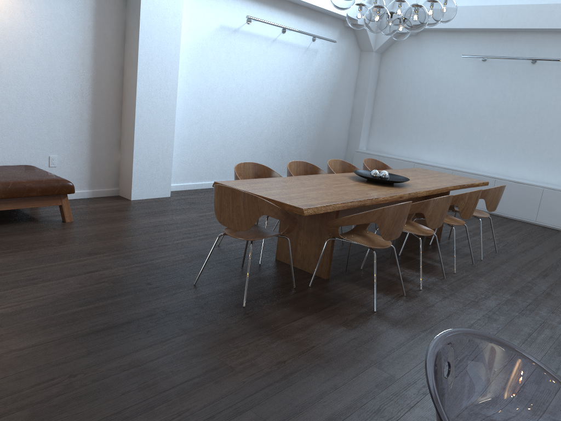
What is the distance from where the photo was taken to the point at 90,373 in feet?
8.27

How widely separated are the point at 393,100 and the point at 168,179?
5.17 meters

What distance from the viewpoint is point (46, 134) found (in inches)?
216

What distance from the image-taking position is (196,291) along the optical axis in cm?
368

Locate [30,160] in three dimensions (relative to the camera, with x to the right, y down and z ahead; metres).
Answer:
(-2.79, -0.56, 5.42)

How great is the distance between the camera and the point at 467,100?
28.5 feet

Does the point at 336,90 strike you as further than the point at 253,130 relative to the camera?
Yes

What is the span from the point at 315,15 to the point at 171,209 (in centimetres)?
458

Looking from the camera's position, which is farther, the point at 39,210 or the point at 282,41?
the point at 282,41

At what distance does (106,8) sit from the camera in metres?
5.65

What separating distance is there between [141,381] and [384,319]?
1.84 m

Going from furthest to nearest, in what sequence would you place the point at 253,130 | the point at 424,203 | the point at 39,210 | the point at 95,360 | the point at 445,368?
the point at 253,130 > the point at 39,210 > the point at 424,203 > the point at 445,368 > the point at 95,360

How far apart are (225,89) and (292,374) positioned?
5396 mm

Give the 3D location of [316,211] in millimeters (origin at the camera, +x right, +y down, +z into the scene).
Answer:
(267, 10, 3564)

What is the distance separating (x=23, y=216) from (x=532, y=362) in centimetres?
501

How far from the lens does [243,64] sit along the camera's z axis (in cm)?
744

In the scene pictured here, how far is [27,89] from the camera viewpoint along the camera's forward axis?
522 cm

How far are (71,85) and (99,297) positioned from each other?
10.5 feet

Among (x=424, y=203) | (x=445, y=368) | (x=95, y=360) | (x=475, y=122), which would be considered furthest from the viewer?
(x=475, y=122)

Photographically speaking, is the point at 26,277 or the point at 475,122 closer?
the point at 26,277

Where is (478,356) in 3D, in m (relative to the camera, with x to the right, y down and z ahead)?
(0.49, 0.36, 1.19)

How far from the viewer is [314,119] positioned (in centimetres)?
908

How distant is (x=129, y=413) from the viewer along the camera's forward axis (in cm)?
226
